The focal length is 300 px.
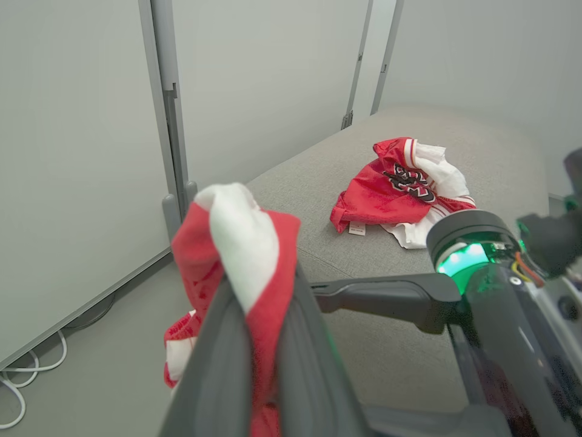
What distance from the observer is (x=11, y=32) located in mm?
362

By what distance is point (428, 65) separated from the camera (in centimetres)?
121.1

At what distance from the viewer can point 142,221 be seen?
2.263 feet

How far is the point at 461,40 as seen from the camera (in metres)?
1.110

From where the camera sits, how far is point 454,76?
1177 mm

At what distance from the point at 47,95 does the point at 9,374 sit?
1.903 feet

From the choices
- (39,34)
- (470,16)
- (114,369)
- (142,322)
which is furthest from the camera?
(470,16)

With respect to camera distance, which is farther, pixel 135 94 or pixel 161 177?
pixel 161 177

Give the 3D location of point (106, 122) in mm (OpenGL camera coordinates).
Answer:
(-349, 182, -526)

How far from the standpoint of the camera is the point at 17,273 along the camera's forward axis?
0.486m

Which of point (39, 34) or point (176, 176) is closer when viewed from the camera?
point (39, 34)

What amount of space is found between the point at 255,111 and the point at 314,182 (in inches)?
17.24

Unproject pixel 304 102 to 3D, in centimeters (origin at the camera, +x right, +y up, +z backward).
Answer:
(5.0, 44.3, -112.6)

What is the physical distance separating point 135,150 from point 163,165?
8.5cm

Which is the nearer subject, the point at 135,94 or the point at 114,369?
the point at 135,94

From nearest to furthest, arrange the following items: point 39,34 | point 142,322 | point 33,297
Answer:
point 39,34, point 33,297, point 142,322

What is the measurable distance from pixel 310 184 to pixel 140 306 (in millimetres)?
537

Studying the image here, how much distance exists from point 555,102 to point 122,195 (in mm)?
1415

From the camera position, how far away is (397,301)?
130 millimetres

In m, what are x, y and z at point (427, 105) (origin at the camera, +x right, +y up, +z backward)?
(0.554, 0.459, -1.225)

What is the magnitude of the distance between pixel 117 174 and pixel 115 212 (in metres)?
0.087

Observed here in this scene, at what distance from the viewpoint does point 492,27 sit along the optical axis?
104.1 centimetres

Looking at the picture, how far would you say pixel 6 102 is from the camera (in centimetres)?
38.7
